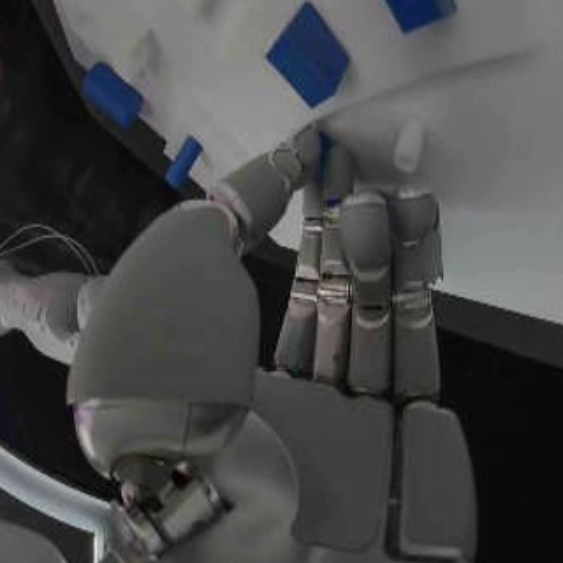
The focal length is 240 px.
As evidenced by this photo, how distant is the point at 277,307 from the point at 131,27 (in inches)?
39.07

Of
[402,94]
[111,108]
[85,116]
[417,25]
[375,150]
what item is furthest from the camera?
[85,116]

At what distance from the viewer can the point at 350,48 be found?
58 mm

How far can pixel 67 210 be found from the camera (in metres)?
0.453

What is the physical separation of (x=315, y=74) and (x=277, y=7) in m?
0.028

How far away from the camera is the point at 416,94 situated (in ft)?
0.215

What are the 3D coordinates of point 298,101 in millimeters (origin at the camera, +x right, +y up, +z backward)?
(9, 67, -98)

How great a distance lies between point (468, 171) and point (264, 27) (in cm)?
9.3

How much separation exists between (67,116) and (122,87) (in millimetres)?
452

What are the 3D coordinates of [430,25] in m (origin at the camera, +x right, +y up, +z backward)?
(0.039, 0.050, -0.039)

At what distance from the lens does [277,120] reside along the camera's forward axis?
12.0 cm

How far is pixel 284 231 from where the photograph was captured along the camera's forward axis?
1.011 feet

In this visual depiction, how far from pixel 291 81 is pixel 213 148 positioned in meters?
0.130

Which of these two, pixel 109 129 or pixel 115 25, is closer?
pixel 115 25

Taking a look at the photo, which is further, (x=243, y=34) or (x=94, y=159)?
(x=94, y=159)

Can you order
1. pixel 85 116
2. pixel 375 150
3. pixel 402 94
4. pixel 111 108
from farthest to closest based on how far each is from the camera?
pixel 85 116, pixel 111 108, pixel 375 150, pixel 402 94

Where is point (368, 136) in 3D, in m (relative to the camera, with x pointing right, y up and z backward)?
(0.041, 0.052, -0.097)

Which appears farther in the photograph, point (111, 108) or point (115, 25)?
point (111, 108)

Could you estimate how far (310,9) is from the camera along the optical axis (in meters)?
0.050

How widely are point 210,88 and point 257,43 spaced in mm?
66

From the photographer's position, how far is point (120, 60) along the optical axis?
9.9 centimetres

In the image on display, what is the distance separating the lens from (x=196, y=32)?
8.6 cm

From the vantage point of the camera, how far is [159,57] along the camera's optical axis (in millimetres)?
115
